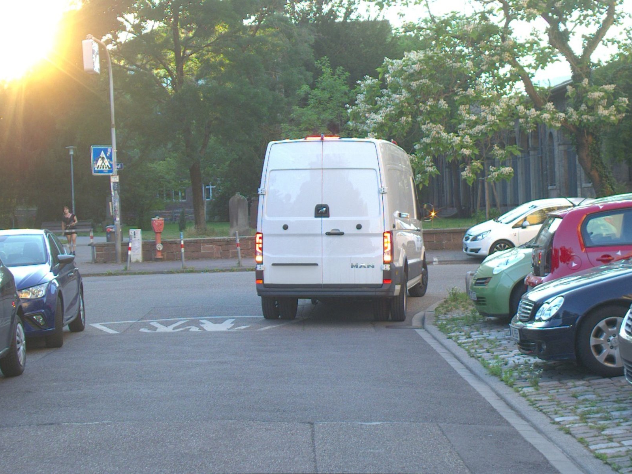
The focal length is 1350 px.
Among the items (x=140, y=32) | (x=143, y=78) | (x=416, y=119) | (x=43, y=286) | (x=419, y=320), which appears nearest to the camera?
(x=43, y=286)

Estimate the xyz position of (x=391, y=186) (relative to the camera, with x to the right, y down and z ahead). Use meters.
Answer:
(1.01, -0.67, 18.14)

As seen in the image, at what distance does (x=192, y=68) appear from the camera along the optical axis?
58.8m

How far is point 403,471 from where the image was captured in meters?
8.40

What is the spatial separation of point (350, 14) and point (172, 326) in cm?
6260

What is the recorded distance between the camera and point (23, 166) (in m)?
79.6

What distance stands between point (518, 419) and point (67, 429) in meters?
3.49

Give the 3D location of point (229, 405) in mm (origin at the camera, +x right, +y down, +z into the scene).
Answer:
(-708, 1374, 11121)

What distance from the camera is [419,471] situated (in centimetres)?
844

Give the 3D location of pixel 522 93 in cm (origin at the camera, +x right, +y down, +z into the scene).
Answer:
(602, -415, 3948)

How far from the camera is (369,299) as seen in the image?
59.1 ft

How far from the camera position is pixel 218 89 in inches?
2100

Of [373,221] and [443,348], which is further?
[373,221]

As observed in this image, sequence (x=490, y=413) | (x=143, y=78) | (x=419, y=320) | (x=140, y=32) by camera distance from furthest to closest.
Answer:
(x=143, y=78), (x=140, y=32), (x=419, y=320), (x=490, y=413)

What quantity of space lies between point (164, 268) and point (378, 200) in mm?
19210

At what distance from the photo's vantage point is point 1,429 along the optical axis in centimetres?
1006

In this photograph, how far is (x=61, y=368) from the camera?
1415 centimetres

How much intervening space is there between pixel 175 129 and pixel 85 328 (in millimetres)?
36667

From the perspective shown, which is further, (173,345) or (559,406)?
(173,345)

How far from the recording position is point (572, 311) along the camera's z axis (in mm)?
12021

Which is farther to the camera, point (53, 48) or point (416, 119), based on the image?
point (53, 48)

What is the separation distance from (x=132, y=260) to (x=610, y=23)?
628 inches

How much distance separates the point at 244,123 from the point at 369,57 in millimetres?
25449
